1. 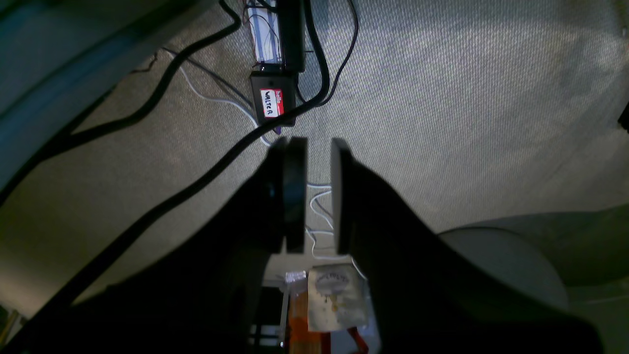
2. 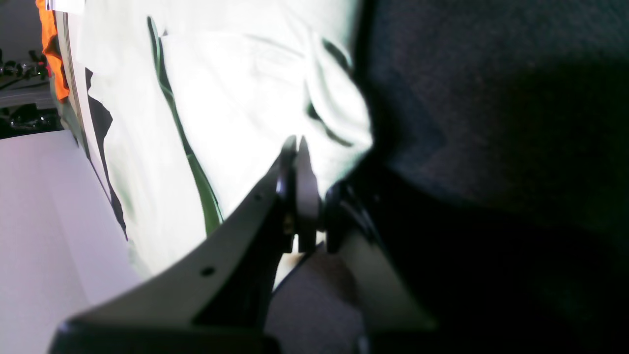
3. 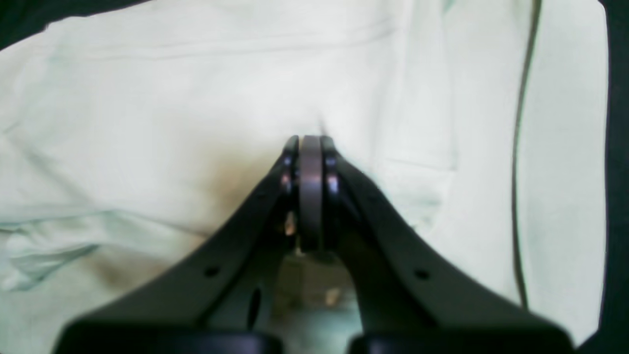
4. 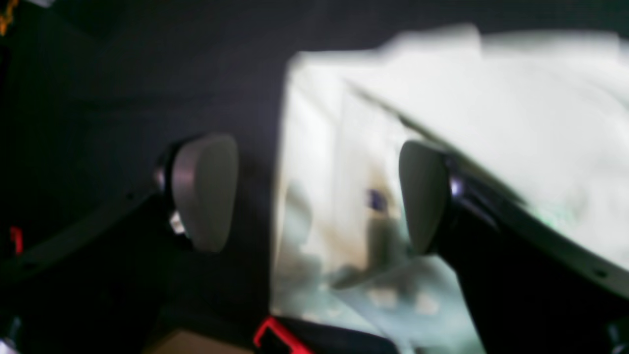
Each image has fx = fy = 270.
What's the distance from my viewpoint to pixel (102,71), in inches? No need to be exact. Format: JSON {"value_in": 10}
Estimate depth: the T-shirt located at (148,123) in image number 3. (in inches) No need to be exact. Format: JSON {"value_in": 6}
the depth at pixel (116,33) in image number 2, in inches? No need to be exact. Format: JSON {"value_in": 10}
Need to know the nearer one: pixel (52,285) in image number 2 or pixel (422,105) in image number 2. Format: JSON {"value": "pixel (422,105) in image number 2"}
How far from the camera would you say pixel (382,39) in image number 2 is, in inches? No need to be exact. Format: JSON {"value_in": 3}
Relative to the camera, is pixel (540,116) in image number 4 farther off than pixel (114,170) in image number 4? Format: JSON {"value": false}
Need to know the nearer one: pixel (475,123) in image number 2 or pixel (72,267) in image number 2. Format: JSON {"value": "pixel (475,123) in image number 2"}
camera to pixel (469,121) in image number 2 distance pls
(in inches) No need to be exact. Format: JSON {"value_in": 3}
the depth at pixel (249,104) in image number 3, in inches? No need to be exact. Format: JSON {"value_in": 6}
